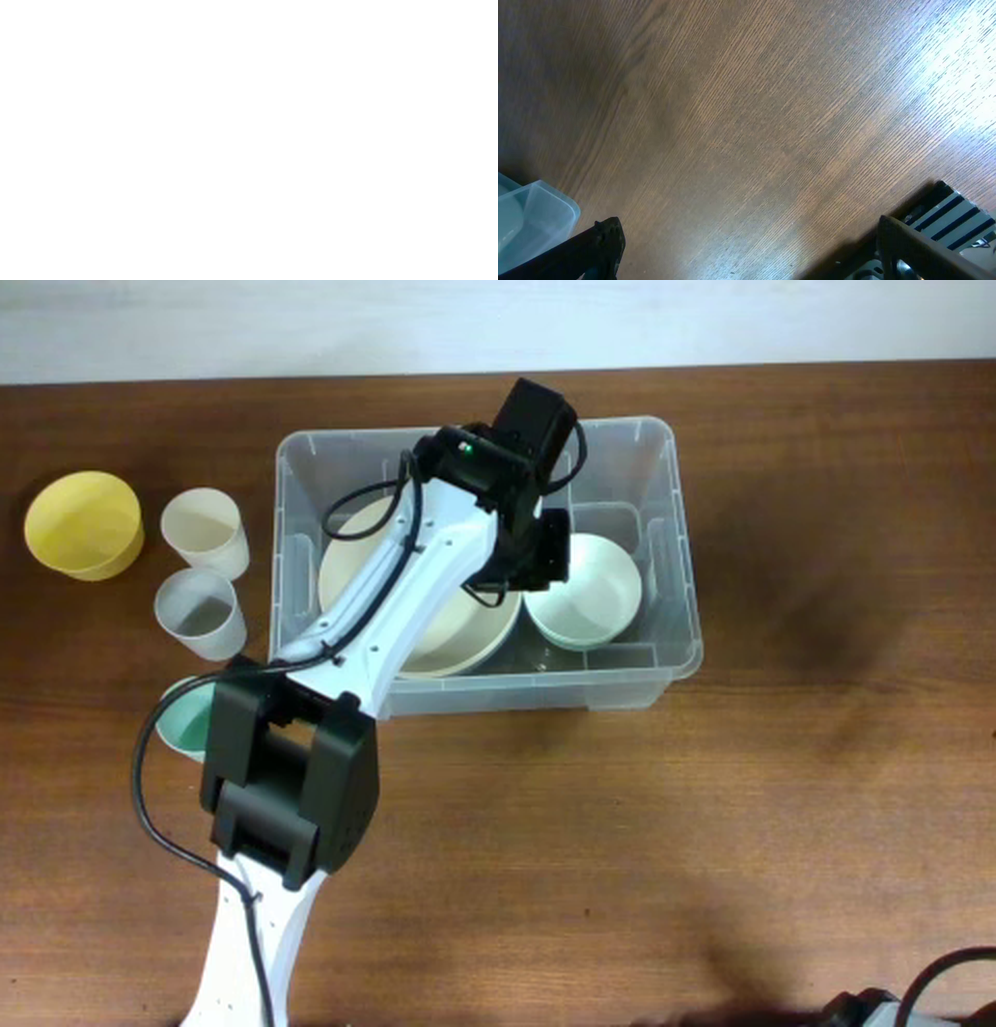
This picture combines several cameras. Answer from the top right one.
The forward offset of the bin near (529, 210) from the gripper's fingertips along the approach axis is 8.0 inches.
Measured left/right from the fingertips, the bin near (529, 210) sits 11.9 inches left.
